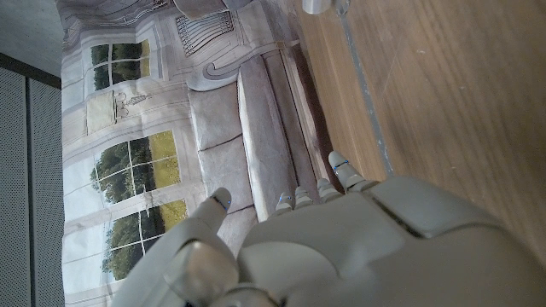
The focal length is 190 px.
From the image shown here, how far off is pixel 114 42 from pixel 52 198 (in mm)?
974

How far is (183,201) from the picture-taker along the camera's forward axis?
53.9cm

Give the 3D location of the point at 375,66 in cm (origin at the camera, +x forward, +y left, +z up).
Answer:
(21.2, -11.9, 9.5)

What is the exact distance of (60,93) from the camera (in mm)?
1251

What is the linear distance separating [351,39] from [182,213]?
1.766 feet

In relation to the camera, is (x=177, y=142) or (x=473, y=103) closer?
(x=473, y=103)

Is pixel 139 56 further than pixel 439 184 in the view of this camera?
Yes

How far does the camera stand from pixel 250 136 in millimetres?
522

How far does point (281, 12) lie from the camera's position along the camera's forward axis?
1.962ft

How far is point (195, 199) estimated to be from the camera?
543mm

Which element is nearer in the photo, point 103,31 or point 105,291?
point 105,291

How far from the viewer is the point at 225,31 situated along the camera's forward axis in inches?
23.68

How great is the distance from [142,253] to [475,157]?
25.62 inches

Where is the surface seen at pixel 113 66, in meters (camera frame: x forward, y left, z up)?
(0.627, 0.512, 0.279)

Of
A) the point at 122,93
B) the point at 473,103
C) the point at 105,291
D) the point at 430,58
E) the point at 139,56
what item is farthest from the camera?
the point at 139,56

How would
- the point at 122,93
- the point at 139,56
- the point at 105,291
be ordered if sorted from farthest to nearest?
the point at 139,56 > the point at 122,93 > the point at 105,291

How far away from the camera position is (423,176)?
0.576 feet

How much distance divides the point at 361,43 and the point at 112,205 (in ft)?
2.31

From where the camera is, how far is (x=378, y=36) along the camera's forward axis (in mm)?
195

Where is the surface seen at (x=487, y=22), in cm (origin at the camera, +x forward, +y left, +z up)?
(9.9, -11.4, 6.5)

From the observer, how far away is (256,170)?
496 mm

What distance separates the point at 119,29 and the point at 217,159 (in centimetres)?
61.4

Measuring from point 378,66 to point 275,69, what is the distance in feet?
1.25
